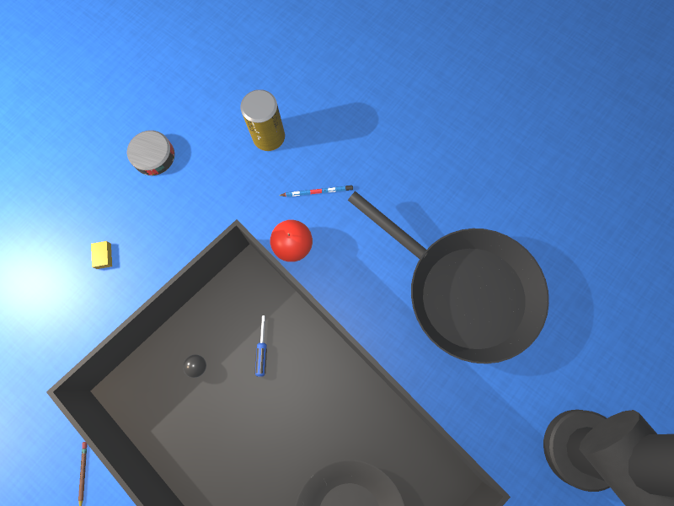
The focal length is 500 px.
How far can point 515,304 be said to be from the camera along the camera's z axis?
917 mm

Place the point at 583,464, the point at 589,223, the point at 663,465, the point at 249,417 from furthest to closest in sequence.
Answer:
the point at 589,223 → the point at 249,417 → the point at 583,464 → the point at 663,465

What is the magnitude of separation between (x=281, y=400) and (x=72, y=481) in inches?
14.99

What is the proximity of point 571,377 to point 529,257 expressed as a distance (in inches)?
8.73

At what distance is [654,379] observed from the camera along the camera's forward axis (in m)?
0.881

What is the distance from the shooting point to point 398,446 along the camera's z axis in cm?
86.2

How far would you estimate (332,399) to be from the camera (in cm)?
88.4

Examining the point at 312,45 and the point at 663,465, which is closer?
the point at 663,465

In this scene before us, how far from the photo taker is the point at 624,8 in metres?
1.073

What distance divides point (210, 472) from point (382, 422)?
0.307 meters

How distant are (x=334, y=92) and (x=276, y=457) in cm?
71.1

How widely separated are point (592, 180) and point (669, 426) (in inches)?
18.05

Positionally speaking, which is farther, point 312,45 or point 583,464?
point 312,45

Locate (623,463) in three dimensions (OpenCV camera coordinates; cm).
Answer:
(37.1, 27.3, 65.4)

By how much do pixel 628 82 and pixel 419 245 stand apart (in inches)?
22.58

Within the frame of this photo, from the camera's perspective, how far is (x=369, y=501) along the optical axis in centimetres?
83.7

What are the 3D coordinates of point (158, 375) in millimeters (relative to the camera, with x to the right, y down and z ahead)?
(-319, 220, 902)

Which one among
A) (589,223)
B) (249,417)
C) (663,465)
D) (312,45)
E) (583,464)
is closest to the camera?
(663,465)

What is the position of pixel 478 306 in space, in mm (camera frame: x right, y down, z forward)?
(259, 97, 917)

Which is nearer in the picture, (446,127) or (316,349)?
(316,349)

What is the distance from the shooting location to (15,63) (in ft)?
3.533

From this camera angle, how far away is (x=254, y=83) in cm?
105.0

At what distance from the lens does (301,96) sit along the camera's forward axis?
1039 millimetres
